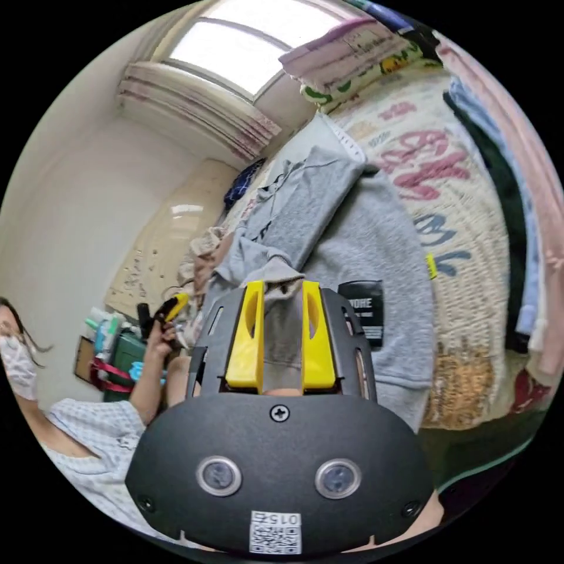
- Where along the depth axis is the point at [343, 249], counting from the camera?
[A] 0.139 m
[B] 0.304 m
[C] 0.206 m
[D] 0.448 m
- [B]
- How much extra depth does the point at [193, 284] have over the point at [416, 282]?
[A] 0.916 m
[B] 1.622 m
- [A]
- What is the distance between the point at [193, 284] and the point at [204, 216], measured point to point?
[A] 1.258 m
[B] 0.618 m
- [A]
- Say which is nearer to the lens: the point at [367, 204] or the point at [192, 173].
[A] the point at [367, 204]
[B] the point at [192, 173]
- [A]
- How far into the scene is the point at [170, 178], counting from the camera?
[A] 1.750 m
[B] 0.874 m
- [A]
- Find the distance between the point at [204, 216] and the camera.
[A] 1.915 m
[B] 2.854 m
- [A]
